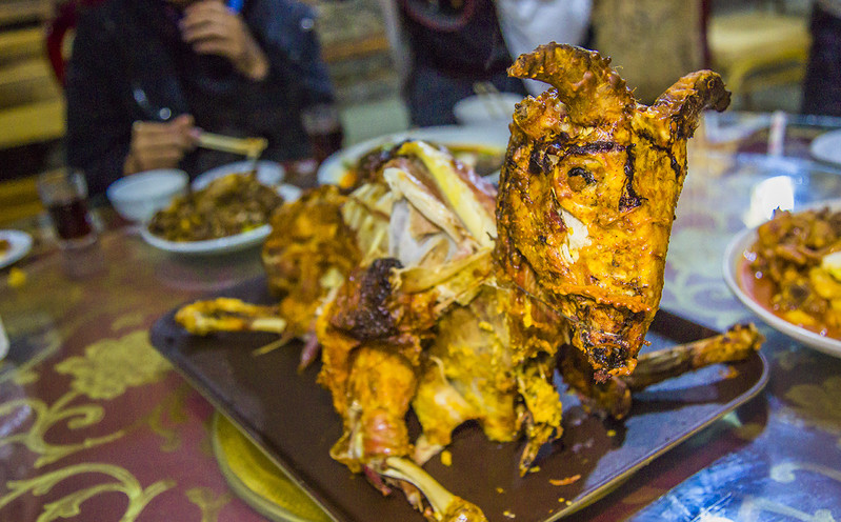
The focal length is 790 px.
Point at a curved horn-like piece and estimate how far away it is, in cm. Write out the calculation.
Location: (577, 80)
Opposite edges: (524, 54), (632, 105)
Span in the image = √((632 − 524)² + (105 − 54)²) = 119 px
Actual span ≈ 7.7 cm
Distance = focal length × actual span / span in the image = 790 × 7.7 / 119 = 51.1 cm
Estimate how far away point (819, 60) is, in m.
1.468
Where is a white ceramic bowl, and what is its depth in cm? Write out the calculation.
Location: (146, 193)
Opposite edges: (112, 204), (188, 178)
Span in the image = √((188 − 112)² + (204 − 178)²) = 80 px
Actual span ≈ 11.8 cm
Distance = focal length × actual span / span in the image = 790 × 11.8 / 80 = 116.5 cm
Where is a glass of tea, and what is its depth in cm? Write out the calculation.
Location: (67, 206)
Opposite edges: (55, 171), (81, 245)
Span in the image = √((81 − 55)² + (245 − 171)²) = 78 px
Actual span ≈ 10.3 cm
Distance = focal length × actual span / span in the image = 790 × 10.3 / 78 = 104.3 cm
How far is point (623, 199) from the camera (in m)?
0.525
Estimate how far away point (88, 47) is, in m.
1.460
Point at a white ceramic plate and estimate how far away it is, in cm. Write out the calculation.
Location: (429, 134)
Opposite edges: (322, 163), (505, 127)
Span in the image = √((505 − 322)² + (163 − 127)²) = 187 px
Actual span ≈ 26.6 cm
Distance = focal length × actual span / span in the image = 790 × 26.6 / 187 = 112.4 cm
